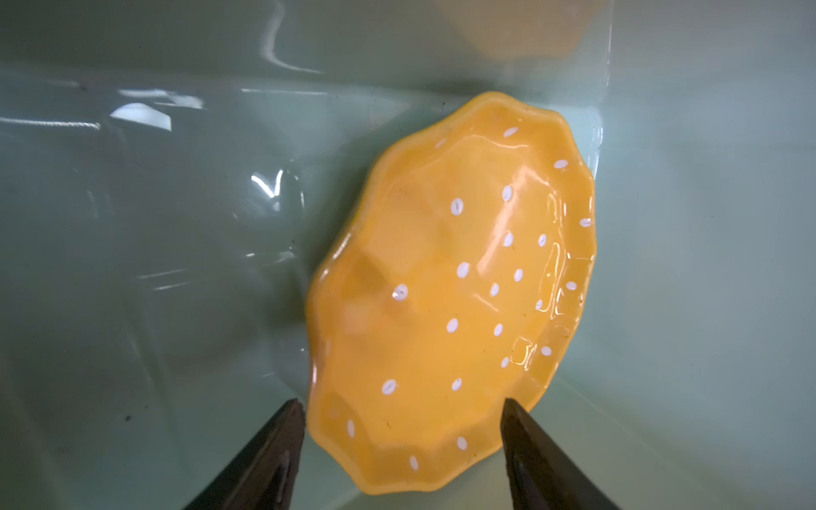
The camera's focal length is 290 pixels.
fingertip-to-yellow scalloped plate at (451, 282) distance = 6.8 centimetres
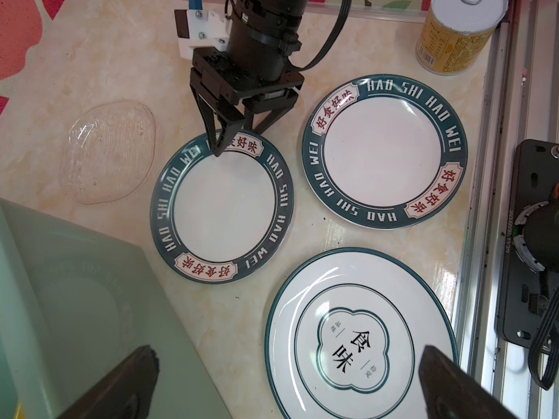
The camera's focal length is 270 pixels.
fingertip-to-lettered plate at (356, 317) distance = 21.2 centimetres
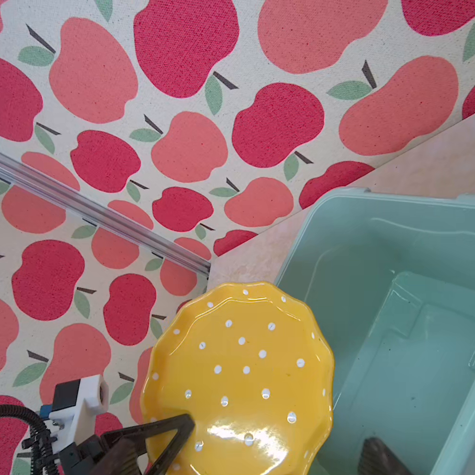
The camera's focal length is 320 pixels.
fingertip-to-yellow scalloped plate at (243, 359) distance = 23.0 centimetres
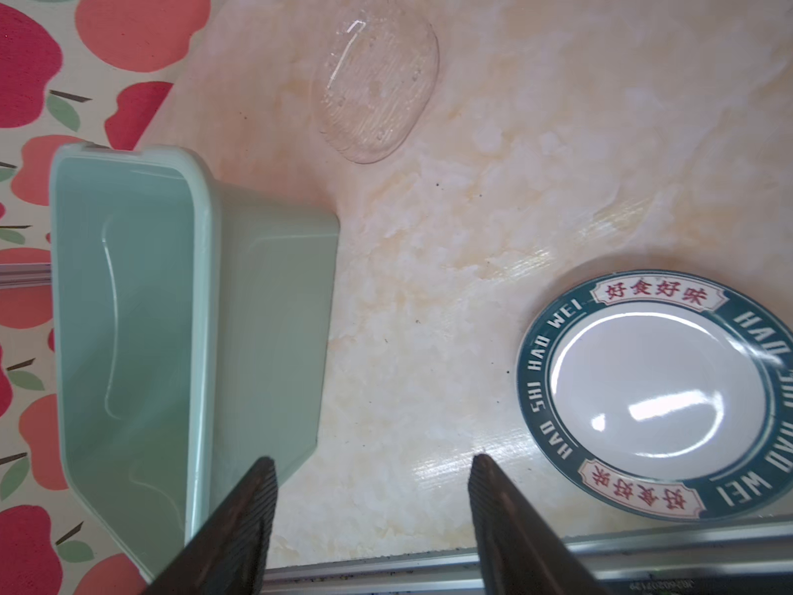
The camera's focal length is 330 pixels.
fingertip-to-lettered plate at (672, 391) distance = 28.4 centimetres
